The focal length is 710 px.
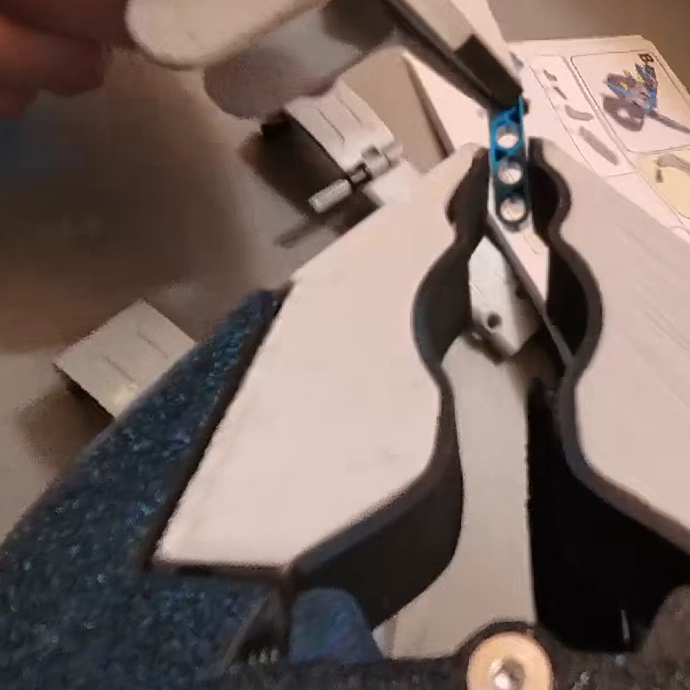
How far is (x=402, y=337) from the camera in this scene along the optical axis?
89 millimetres

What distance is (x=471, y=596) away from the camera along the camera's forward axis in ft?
0.682

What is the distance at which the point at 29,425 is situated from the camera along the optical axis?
0.215 m

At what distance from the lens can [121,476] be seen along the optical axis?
8.1cm

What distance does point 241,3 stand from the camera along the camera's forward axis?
144 mm

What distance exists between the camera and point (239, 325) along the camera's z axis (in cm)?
9.6

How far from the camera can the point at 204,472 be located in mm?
79

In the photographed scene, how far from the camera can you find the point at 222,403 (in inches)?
3.39

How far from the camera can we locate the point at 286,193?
0.250 m
